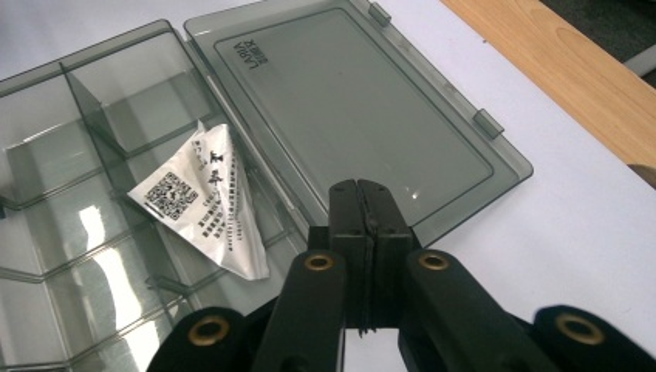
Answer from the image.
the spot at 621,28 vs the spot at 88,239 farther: The spot at 621,28
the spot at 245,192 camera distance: 0.184 m
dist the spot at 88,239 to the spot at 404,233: 0.190 m
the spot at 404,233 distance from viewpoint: 0.078 m
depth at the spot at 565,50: 0.279 m
